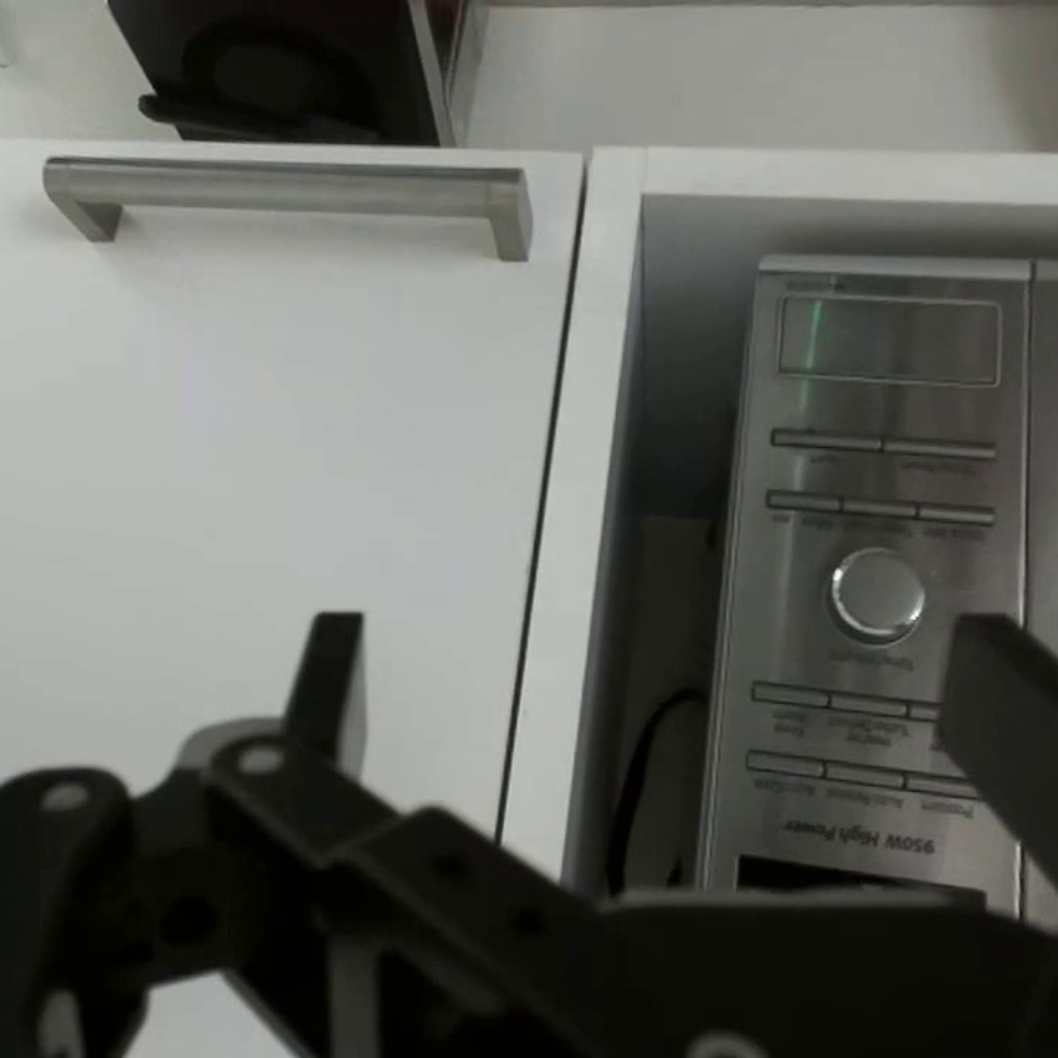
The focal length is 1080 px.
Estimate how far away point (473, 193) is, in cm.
34.8
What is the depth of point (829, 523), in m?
0.34
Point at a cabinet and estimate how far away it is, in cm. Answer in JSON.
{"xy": [12, 470], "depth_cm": 38.2}
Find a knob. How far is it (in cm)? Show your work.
Pixel: (876, 594)
Opposite edges: (850, 554), (900, 637)
Span in pixels = √((900 − 850)² + (637 − 554)²) = 97 px
Real span ≈ 2.8 cm
Distance from the camera = focal length × real span ÷ span in pixels = 1080 × 2.8 ÷ 97 = 31.2 cm
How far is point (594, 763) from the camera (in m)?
0.38
